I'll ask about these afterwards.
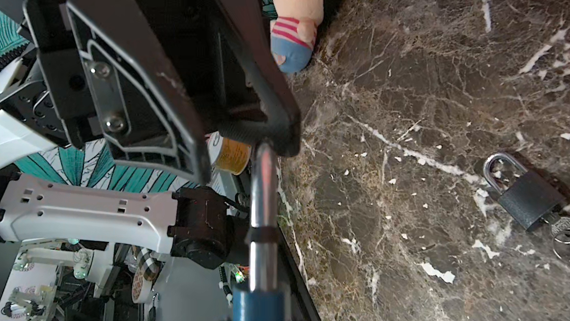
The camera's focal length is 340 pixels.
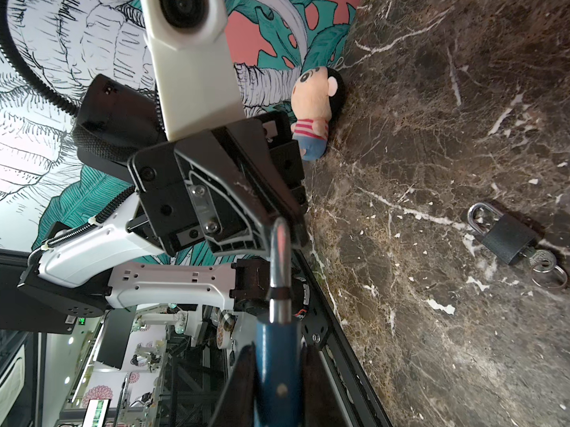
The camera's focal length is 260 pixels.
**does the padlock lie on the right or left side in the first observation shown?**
Right.

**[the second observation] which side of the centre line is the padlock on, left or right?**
Right.

